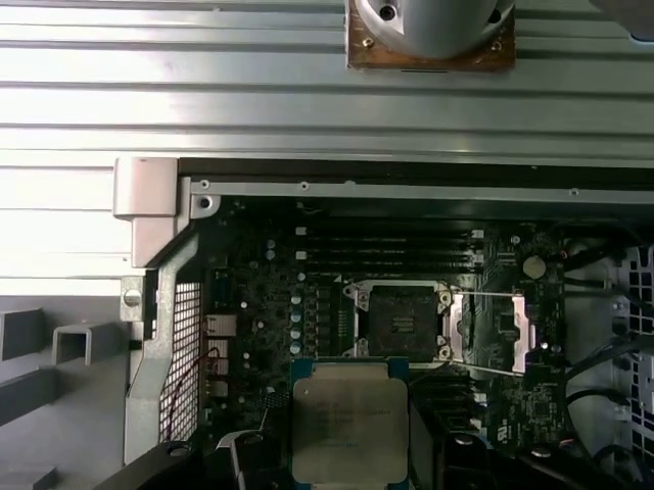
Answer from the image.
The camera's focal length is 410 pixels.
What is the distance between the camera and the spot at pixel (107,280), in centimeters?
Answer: 36.8 cm.
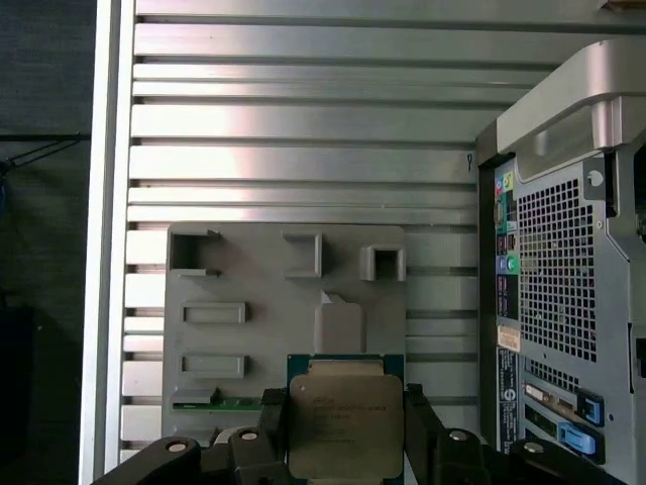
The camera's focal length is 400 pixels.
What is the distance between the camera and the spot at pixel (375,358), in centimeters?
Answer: 16.9 cm.
